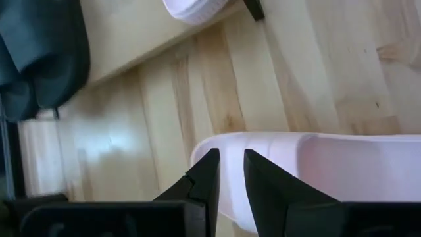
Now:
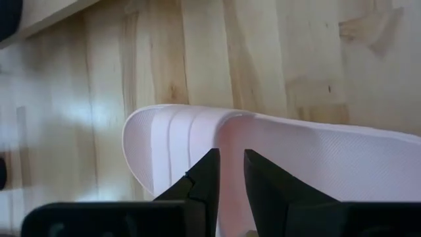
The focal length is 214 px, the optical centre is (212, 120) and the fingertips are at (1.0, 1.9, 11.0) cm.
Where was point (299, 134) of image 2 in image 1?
[362, 148]
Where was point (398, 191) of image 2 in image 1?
out of view
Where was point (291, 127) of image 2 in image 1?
[353, 142]
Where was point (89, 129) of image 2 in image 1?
[150, 162]
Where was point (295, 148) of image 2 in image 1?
[358, 161]
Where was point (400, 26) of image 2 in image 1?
out of view
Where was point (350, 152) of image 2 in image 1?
[411, 159]
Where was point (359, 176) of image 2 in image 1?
out of view
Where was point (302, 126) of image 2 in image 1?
[362, 140]
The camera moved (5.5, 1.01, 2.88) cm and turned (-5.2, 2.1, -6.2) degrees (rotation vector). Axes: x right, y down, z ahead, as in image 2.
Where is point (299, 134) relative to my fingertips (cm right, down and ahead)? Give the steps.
Same point in image 1: (362, 148)
Lens distortion: small
Corrected for the turn = (362, 148) rotated by (5.2, -2.1, 6.2) degrees = (346, 143)
Shift in x = 346 - 299 = 47 px
Pixels from centre = 346 - 212 = 134 px
Depth = (focal length × move right - pixels from centre × move ahead) / shift = (214 × 5.5 - 134 × 2.88) / 47 = (1177 - 385.92) / 47 = 791.08 / 47 = 16.8 cm
Right of the camera = (x - centre x) × depth / focal length = (299 - 212) × 16.8 / 214 = 6.8 cm
Down from the camera = (y - centre y) × depth / focal length = (134 - 120) × 16.8 / 214 = 1.1 cm
From the fingertips = (right, down, depth) - fingertips = (6.8, 1.1, 16.8) - (1.0, 1.9, 11.0) = (5.8, -0.8, 5.8) cm
Between the fingers? no
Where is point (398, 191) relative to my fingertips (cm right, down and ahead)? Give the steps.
Same point in image 1: out of view, so can't triangulate
Depth by eye ≈ 15.2 cm
Right of the camera ≈ 13.4 cm
Down from the camera ≈ 5.1 cm
From the fingertips = (right, down, depth) - fingertips = (13.4, 5.1, 15.2) - (1.0, 1.9, 11.0) = (12.4, 3.2, 4.2) cm
Between the fingers? no
